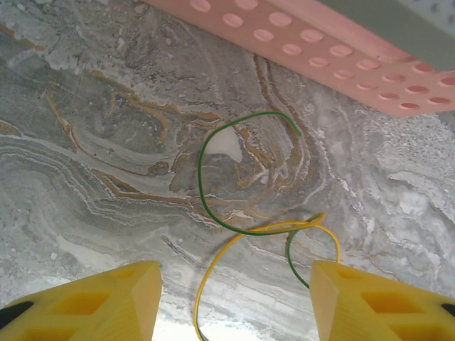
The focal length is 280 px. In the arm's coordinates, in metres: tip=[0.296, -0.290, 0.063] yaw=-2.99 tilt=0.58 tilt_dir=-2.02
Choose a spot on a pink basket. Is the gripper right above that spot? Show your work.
Pink basket: at (320, 42)
Where the gripper would land: (201, 245)
Offset right in the picture ≈ 0.036 m
Offset up in the picture ≈ 0.085 m
Picture right, in the arm's axes = (cos(yaw), sin(yaw)) = (cos(-2.99), sin(-2.99)) = (-0.989, -0.151)
Picture up, in the arm's axes = (-sin(yaw), cos(yaw)) = (0.151, -0.989)
Move = offset right × picture right + offset up × picture up = 0.036 × (-0.989, -0.151) + 0.085 × (0.151, -0.989) = (-0.023, -0.090) m
Target = tip + move = (0.296, -0.290) + (-0.023, -0.090) = (0.273, -0.380) m
Length of the move = √((-0.023)² + (-0.090)²) = 0.093 m
Lined up (within 0.02 m)? 0.093 ≥ 0.02, so no
